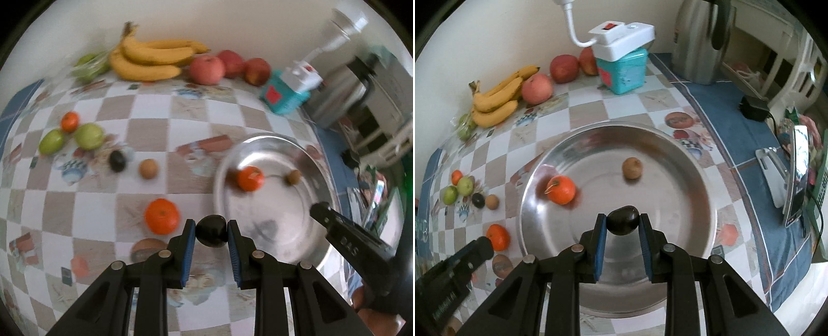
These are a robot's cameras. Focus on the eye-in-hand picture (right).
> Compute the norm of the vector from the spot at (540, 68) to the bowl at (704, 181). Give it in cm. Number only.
47.0
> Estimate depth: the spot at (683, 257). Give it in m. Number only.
0.067
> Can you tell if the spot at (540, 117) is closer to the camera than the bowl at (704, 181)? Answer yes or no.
no
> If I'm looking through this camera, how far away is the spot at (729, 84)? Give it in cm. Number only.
29.8
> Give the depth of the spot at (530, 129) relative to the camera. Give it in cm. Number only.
26.1
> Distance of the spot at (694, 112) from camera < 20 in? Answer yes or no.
yes
